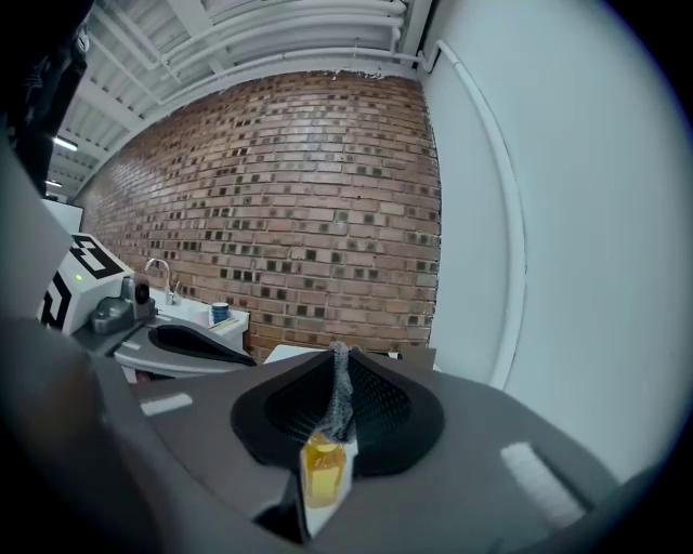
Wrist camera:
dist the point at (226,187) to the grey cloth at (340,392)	96 cm
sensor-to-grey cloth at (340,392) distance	9 cm
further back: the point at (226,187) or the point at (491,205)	The point at (226,187)
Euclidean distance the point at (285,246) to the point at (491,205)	74 cm
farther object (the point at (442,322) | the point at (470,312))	The point at (442,322)
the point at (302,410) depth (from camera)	7 cm
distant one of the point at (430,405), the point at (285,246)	The point at (285,246)
